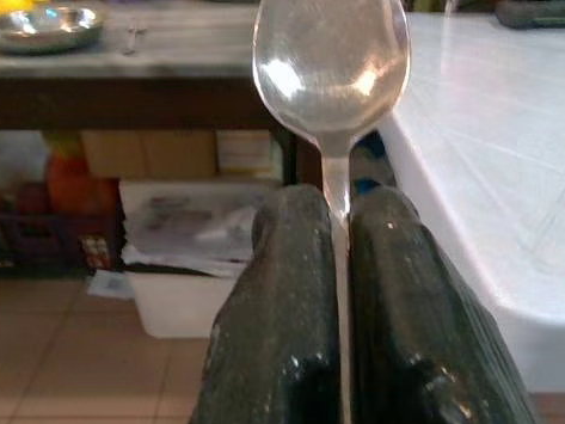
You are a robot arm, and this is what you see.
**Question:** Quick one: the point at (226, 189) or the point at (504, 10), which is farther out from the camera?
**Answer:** the point at (226, 189)

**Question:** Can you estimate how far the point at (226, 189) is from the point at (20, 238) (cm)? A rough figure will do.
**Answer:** roughly 57 centimeters

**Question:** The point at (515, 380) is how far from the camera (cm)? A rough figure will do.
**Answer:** roughly 6 centimeters

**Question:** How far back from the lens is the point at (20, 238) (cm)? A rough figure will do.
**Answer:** roughly 124 centimeters

